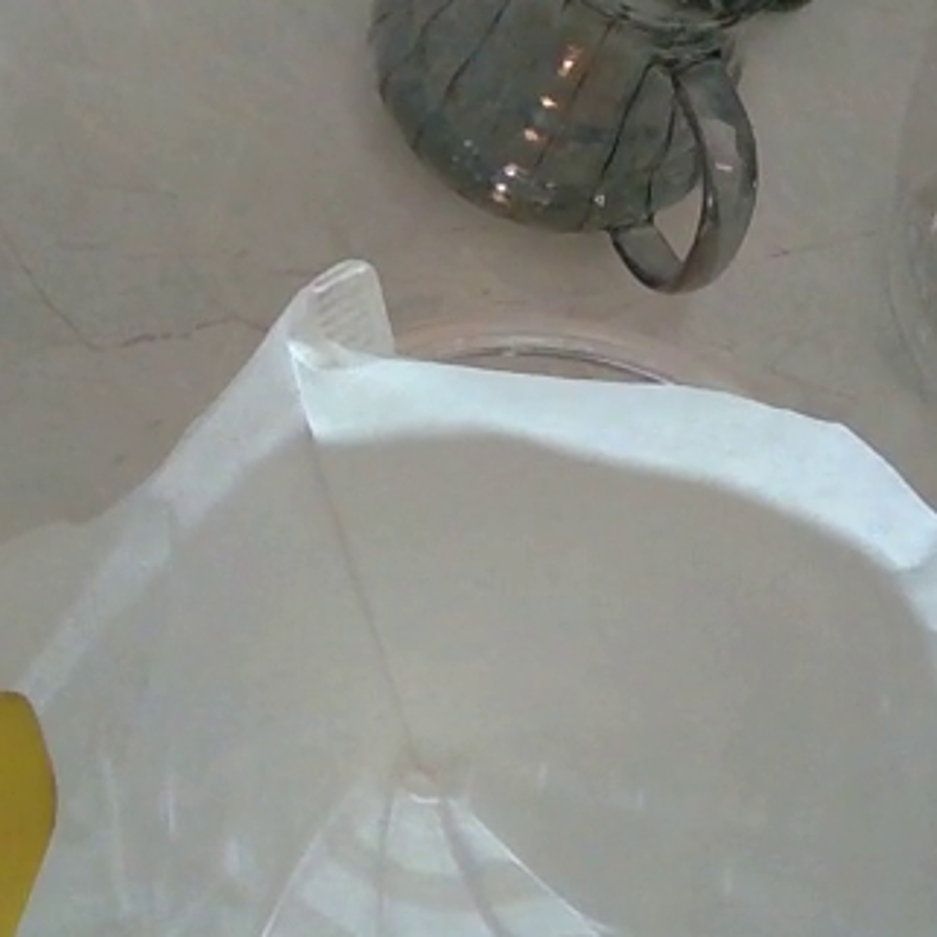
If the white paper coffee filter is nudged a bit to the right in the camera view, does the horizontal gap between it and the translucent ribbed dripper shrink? no
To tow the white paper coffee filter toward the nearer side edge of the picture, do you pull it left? no
